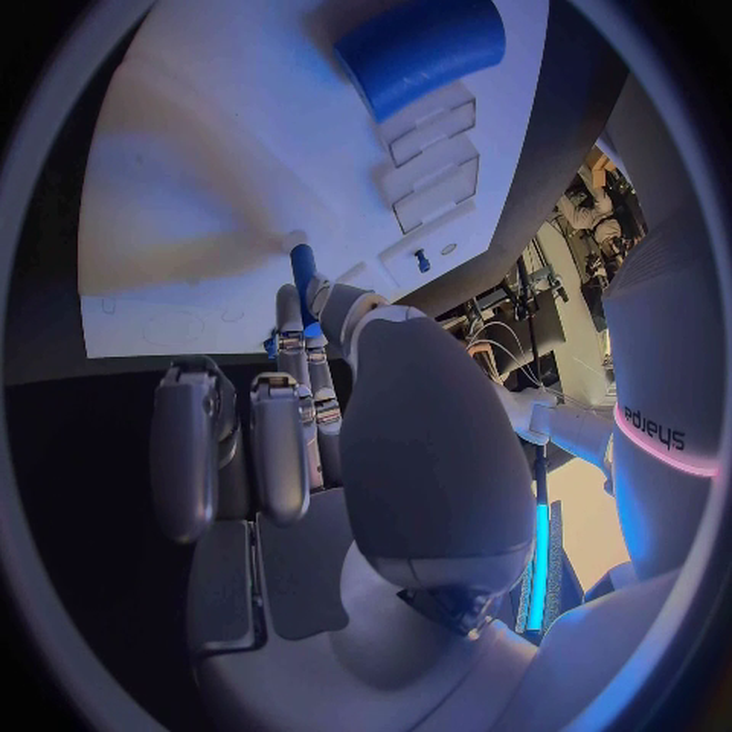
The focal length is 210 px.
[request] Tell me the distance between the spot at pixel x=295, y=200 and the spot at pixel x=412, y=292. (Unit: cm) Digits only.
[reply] 27.7
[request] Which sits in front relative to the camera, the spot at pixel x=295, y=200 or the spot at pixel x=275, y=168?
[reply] spot at pixel x=275, y=168
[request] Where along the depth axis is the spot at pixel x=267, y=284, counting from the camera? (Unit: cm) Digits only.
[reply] 17.2
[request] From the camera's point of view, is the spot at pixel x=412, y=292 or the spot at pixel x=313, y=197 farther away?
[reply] spot at pixel x=412, y=292
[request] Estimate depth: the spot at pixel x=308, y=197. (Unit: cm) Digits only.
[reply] 11.1
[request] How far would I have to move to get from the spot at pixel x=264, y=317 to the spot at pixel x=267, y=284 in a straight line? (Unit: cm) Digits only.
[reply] 6.1
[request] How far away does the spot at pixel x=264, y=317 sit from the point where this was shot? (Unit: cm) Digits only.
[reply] 22.5
